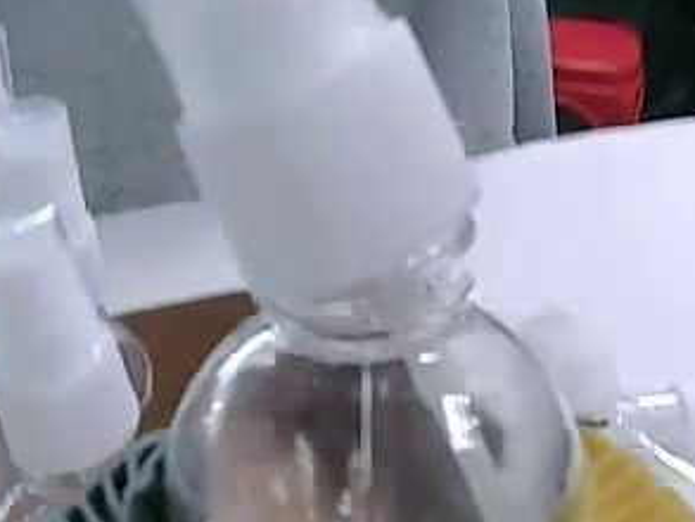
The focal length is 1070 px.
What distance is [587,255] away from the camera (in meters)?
0.527

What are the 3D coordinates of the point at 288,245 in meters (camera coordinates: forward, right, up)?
(0.129, -0.007, 0.002)

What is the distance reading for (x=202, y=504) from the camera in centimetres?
15.2

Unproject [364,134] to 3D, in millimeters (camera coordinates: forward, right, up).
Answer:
(125, 2, 15)

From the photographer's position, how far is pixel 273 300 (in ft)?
0.447

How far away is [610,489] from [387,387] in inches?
1.51

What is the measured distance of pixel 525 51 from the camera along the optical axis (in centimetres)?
65.4

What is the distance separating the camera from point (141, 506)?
0.154 meters

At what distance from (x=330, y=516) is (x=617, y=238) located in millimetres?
423

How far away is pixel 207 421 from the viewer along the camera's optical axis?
15.3cm

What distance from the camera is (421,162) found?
130 mm

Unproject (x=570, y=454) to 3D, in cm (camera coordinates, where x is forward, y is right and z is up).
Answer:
(15.5, 3.2, -2.8)

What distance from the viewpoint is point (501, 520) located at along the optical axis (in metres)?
0.144

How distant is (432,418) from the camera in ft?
0.464
